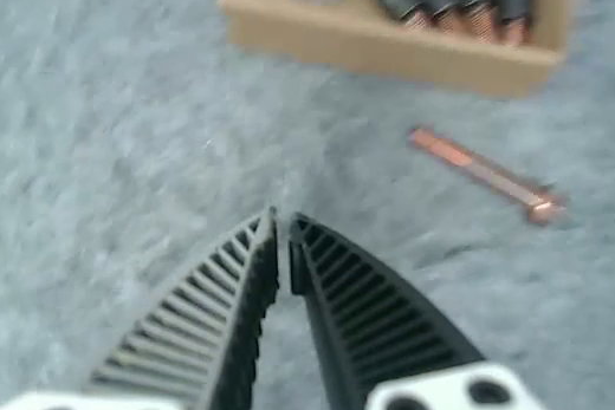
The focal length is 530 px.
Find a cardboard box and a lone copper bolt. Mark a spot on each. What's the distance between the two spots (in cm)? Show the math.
Cardboard box: at (317, 43), depth ≈ 22.9 cm
Lone copper bolt: at (484, 176), depth ≈ 22.8 cm
Gap in the image plane ≈ 9.1 cm
Depth gap = 22.9 - 22.8 = 0.1 cm
Distance = sqrt(gap in the image plane^2 + depth gap^2) = sqrt(9.1^2 + 0.1^2) = 9.1 cm
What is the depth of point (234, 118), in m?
0.24
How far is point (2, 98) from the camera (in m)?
0.23
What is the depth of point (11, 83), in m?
0.23
